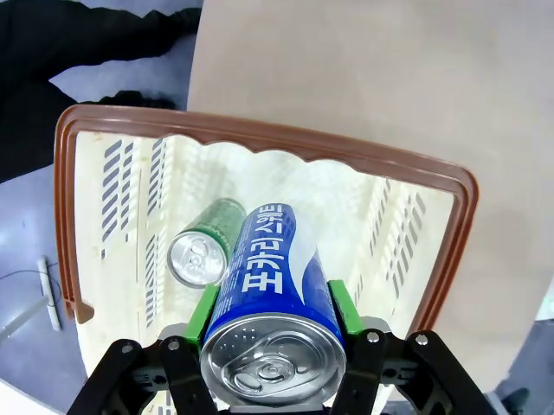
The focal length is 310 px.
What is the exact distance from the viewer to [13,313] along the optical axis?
59.15 inches

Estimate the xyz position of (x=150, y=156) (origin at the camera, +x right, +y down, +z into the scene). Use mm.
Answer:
(-122, -54, 287)

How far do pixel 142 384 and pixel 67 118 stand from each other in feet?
0.50

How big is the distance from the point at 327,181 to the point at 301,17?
19.6 cm

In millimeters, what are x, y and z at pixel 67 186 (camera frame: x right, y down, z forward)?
(-131, -17, 166)

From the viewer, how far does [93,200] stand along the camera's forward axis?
198mm

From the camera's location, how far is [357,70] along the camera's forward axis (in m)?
0.32

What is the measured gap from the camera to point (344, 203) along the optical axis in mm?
361

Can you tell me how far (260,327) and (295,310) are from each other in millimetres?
13

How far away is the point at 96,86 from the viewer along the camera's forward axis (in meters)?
1.13

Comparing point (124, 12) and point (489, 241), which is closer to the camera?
point (489, 241)

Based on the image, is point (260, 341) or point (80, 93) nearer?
point (260, 341)

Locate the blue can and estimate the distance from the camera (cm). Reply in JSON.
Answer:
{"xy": [273, 260], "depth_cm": 13.0}

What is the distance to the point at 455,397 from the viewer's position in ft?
0.22

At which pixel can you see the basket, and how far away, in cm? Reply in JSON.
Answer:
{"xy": [260, 137], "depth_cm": 15.1}

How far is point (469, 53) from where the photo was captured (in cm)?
30.4

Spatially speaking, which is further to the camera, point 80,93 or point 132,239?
point 80,93

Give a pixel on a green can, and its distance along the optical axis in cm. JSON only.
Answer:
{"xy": [208, 249], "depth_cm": 24.6}

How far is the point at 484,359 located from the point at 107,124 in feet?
1.98

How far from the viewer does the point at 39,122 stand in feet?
1.62
